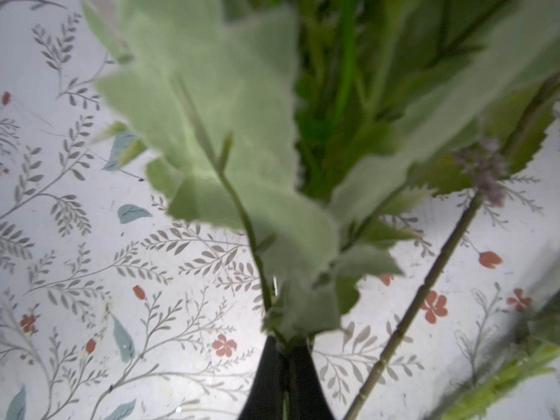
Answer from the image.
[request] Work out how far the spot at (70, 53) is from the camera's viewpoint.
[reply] 15.3 centimeters.
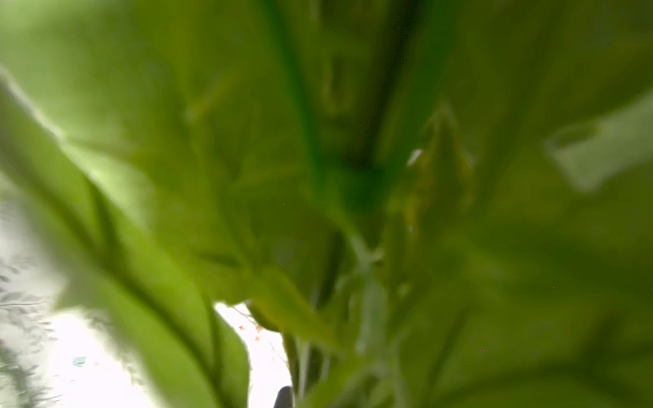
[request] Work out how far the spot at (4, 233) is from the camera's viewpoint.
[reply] 19.9 centimeters.
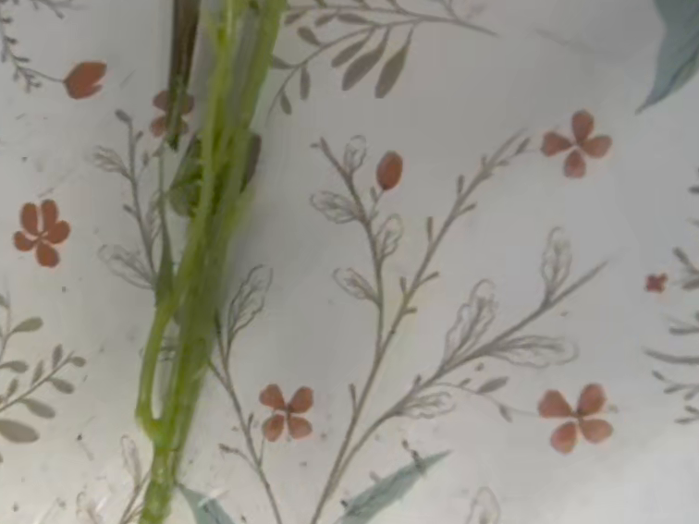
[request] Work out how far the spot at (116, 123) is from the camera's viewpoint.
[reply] 15.8 centimeters.
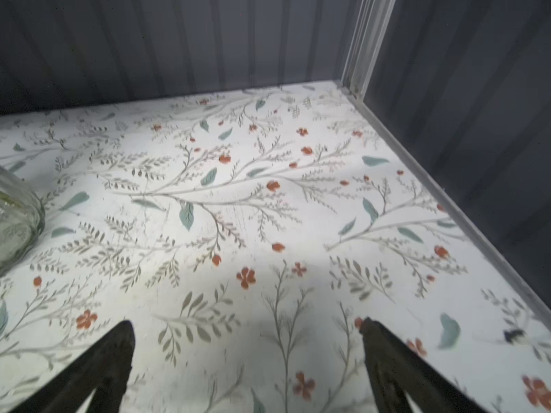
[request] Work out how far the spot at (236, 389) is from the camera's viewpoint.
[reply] 15.1 centimeters.
